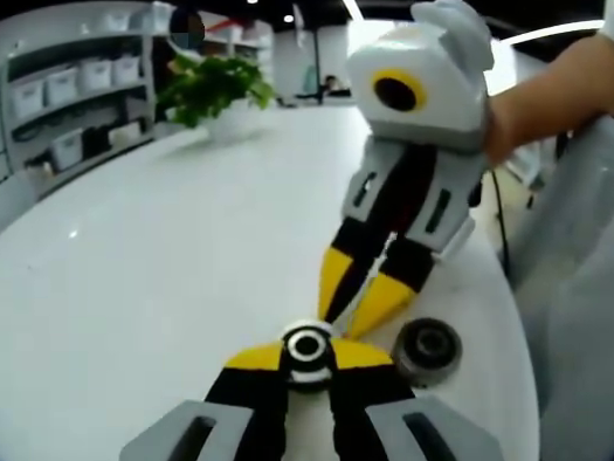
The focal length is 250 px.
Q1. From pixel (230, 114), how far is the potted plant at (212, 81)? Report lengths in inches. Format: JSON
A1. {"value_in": 5}

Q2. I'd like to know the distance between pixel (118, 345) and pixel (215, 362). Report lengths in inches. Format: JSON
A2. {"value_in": 3}

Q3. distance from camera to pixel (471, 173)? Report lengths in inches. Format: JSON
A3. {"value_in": 4}

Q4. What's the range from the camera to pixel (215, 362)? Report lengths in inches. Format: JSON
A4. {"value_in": 5}

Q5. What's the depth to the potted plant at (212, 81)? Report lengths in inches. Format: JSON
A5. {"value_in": 22}

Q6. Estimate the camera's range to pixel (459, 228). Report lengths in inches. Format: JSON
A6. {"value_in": 4}

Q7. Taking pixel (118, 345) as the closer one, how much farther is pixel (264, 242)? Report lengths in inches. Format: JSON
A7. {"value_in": 4}

